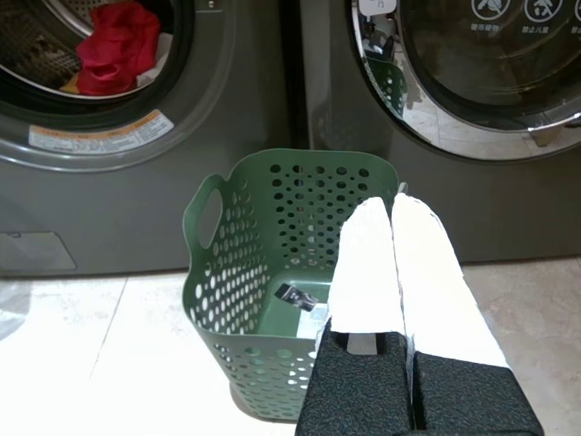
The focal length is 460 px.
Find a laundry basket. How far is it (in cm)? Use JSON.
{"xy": [291, 191], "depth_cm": 85.6}
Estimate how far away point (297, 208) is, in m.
0.881
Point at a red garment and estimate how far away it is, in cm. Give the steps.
Location: (115, 51)
Endpoints: (118, 3), (118, 93)
Size in pixels = 93 - 3 = 90 px
True size ≈ 16.5 cm
Depth = focal length × true size / size in pixels = 460 × 16.5 / 90 = 84.3 cm
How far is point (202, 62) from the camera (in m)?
0.726
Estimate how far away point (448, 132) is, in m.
0.764
